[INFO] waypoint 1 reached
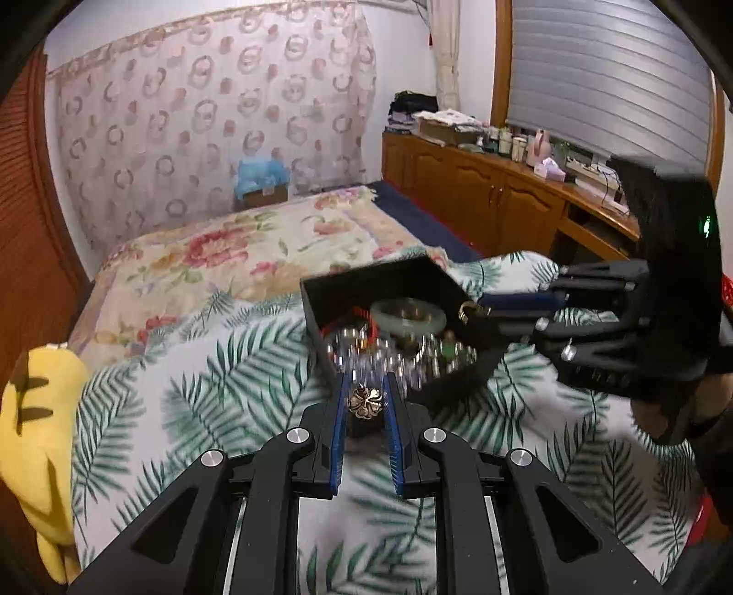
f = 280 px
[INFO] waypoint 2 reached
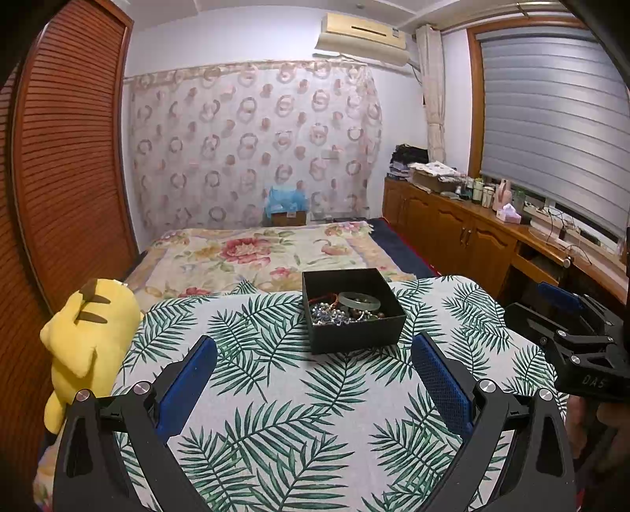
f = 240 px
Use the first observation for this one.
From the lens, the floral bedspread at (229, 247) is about 949mm away.
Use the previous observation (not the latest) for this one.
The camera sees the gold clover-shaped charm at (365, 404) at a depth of 122mm.
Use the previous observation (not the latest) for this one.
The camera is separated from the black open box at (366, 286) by 261mm.
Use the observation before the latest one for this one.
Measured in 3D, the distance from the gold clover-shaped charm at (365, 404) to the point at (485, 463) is 64mm.
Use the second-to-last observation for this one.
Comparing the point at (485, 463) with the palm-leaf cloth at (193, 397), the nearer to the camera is the point at (485, 463).
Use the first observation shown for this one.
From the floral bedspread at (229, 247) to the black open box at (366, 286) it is 886mm.
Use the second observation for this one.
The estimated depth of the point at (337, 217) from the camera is 2301mm.
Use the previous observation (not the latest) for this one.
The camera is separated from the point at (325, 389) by 221mm.
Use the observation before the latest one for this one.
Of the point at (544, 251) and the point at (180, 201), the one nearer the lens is the point at (544, 251).
